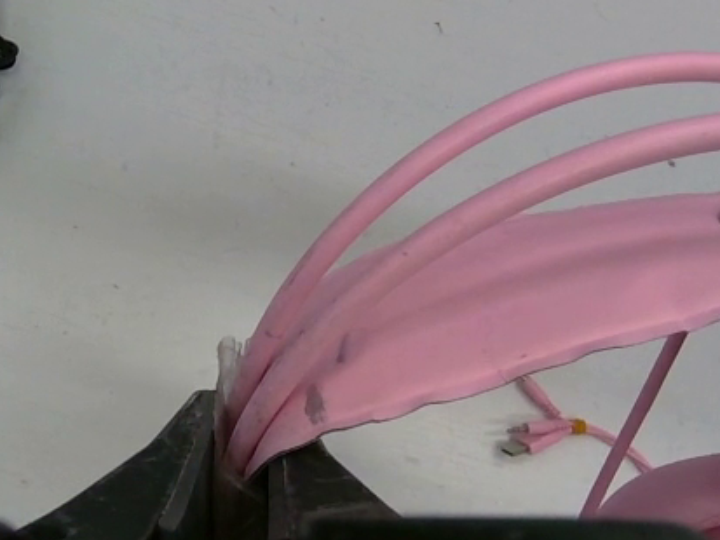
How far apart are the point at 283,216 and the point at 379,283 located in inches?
14.35

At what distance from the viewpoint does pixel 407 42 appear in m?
0.532

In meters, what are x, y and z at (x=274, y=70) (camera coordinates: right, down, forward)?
(-0.062, -0.141, 0.496)

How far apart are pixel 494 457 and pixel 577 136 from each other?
25.1cm

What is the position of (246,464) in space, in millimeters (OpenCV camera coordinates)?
(-18, 31, 107)

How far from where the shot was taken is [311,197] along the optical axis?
0.475 meters

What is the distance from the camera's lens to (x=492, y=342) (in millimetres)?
105

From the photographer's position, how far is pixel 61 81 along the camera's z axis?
0.451 meters

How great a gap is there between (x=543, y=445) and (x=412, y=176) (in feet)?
1.248

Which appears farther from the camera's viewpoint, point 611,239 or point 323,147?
point 323,147

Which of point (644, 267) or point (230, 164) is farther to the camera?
point (230, 164)

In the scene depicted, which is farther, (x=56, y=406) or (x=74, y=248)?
(x=74, y=248)

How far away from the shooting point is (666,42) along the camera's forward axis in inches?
23.47

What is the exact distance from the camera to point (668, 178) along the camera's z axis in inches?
21.96

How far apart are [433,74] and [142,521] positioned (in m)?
0.491

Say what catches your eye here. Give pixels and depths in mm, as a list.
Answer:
- small plug [534,438]: 457 mm
- headband [565,302]: 108 mm

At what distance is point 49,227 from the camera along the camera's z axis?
0.421 meters

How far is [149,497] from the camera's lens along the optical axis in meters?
0.085
